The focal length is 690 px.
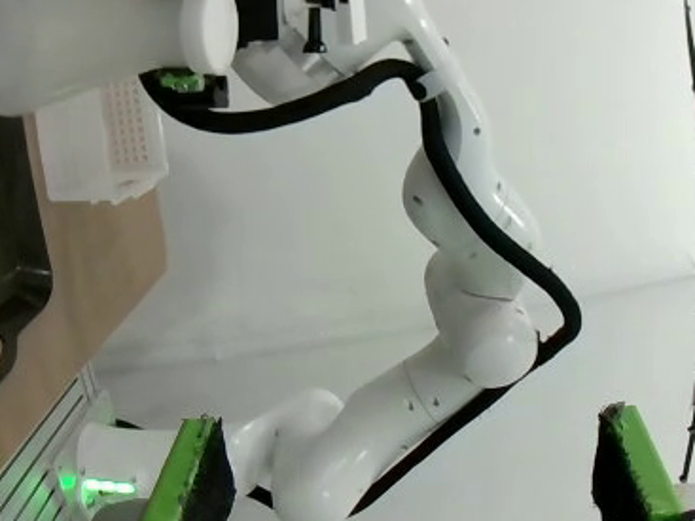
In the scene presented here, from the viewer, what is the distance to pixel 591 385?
5.361 ft

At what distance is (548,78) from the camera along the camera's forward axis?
1398 millimetres

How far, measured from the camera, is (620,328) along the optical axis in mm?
1582

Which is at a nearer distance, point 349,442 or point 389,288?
point 349,442

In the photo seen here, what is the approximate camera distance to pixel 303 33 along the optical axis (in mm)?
508

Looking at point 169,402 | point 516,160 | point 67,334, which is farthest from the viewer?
point 169,402

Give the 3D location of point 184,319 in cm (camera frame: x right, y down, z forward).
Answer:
(-39.8, 14.5, 164.6)

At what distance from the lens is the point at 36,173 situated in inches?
24.52

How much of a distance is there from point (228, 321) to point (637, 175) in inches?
40.30

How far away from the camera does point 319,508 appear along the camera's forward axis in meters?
0.881

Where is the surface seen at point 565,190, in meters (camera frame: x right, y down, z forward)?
(0.487, -0.155, 1.480)

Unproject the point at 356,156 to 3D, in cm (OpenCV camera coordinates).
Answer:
(2.0, -22.9, 150.2)

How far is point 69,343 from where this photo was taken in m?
0.658

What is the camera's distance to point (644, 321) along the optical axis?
157.6 centimetres

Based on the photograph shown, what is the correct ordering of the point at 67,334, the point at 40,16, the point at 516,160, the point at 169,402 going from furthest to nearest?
the point at 169,402 → the point at 516,160 → the point at 67,334 → the point at 40,16

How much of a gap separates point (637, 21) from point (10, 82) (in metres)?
1.351

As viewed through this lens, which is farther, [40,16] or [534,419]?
[534,419]

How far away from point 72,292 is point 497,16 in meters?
1.056

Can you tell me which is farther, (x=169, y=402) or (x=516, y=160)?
(x=169, y=402)

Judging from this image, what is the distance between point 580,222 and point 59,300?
1191 millimetres

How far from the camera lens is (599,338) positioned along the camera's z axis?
5.223 ft

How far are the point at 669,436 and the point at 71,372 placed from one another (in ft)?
5.221

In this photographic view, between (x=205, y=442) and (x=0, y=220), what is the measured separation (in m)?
0.491
